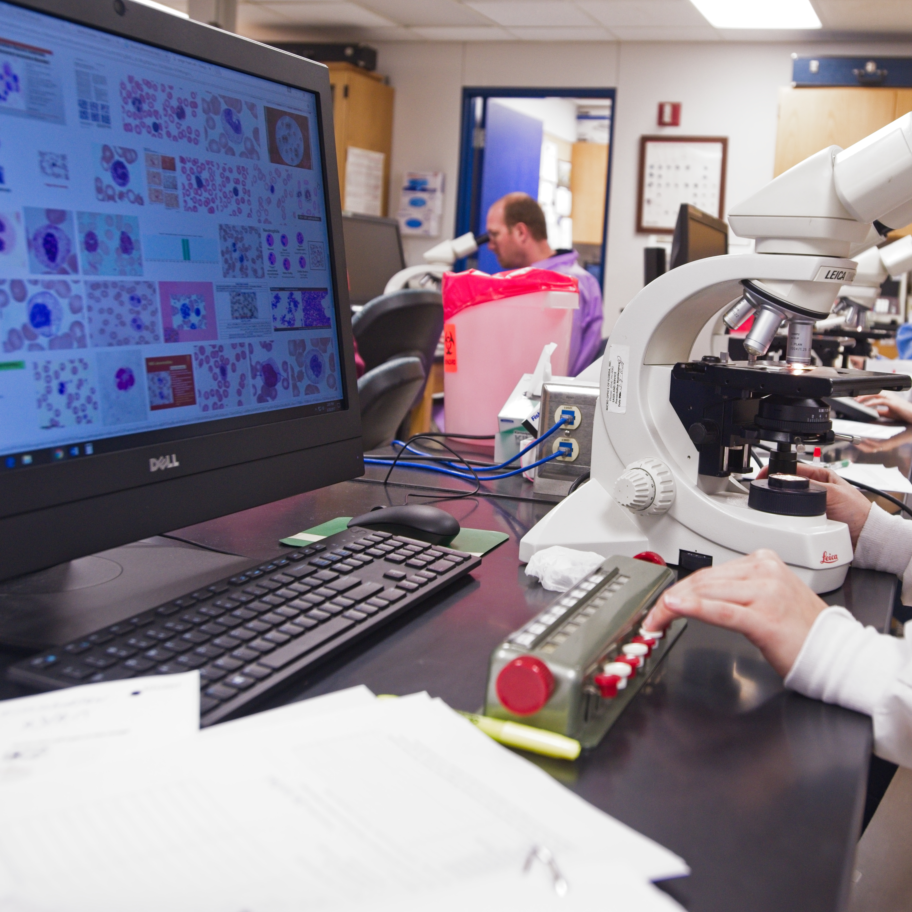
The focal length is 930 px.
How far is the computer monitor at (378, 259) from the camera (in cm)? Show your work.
Edges: (353, 214), (362, 304)
True span ≈ 34.4 cm
Apparent span = √((362 - 353)² + (304 - 214)²) = 90 px
Distance = focal length × true span / apparent span = 930 × 34.4 / 90 = 355.5 cm
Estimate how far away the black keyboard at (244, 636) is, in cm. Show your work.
Edges: (11, 675), (477, 560)
True span ≈ 33.0 cm
Apparent span = √((477 - 11)² + (675 - 560)²) = 480 px
Distance = focal length × true span / apparent span = 930 × 33.0 / 480 = 63.9 cm
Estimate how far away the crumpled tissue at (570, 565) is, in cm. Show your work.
Edges: (525, 572), (604, 557)
True span ≈ 7.5 cm
Apparent span = √((604 - 525)² + (572 - 557)²) = 80 px
Distance = focal length × true span / apparent span = 930 × 7.5 / 80 = 87.2 cm
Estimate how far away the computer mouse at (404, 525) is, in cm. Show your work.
Edges: (356, 516), (454, 536)
True span ≈ 10.2 cm
Apparent span = √((454 - 356)² + (536 - 516)²) = 100 px
Distance = focal length × true span / apparent span = 930 × 10.2 / 100 = 94.9 cm
